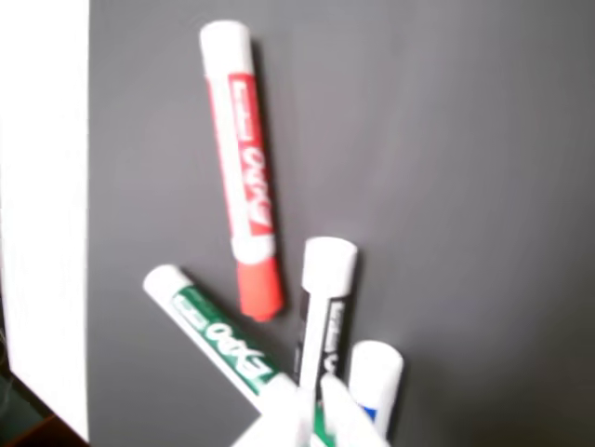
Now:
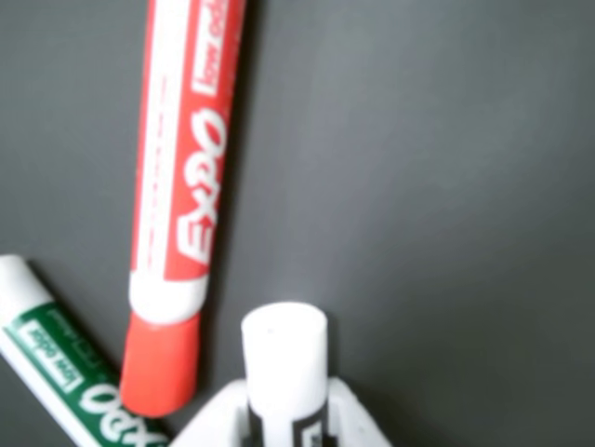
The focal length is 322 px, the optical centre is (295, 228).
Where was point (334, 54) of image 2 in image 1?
[309, 82]
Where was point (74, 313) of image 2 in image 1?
[206, 290]
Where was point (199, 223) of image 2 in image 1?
[261, 204]
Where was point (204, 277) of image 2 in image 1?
[272, 234]
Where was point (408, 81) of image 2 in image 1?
[354, 81]
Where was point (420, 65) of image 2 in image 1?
[358, 70]
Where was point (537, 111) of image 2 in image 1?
[436, 69]
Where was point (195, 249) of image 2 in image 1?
[263, 218]
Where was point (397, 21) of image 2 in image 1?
[337, 51]
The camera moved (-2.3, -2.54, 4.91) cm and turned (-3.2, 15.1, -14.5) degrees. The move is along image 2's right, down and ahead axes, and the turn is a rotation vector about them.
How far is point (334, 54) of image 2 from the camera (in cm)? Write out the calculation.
In image 1: (309, 82)
Lens distortion: small
Corrected for the turn = (309, 82) rotated by (3.2, -15.1, 14.5) degrees = (263, 56)
Disparity in x = 263 − 334 = -71 px
Pixels from centre = 263 − 295 = -32 px
Depth = (focal length × move right − pixels from centre × move ahead) ÷ disparity = (322 × (-2.3) − (-32) × 4.91) ÷ (-71) = (-740.6 − (-157.12)) ÷ (-71) = -583.48 ÷ (-71) = 8.2 cm
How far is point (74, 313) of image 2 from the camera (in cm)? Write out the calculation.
In image 1: (206, 290)
Lens distortion: small
Corrected for the turn = (206, 290) rotated by (3.2, -15.1, 14.5) degrees = (94, 240)
Disparity in y = 240 − 313 = -73 px
Pixels from centre = 240 − 228 = 12 px
Depth = (focal length × move down − pixels from centre × move ahead) ÷ disparity = (322 × (-2.54) − 12 × 4.91) ÷ (-73) = (-817.88 − 58.92) ÷ (-73) = -876.8 ÷ (-73) = 12.0 cm
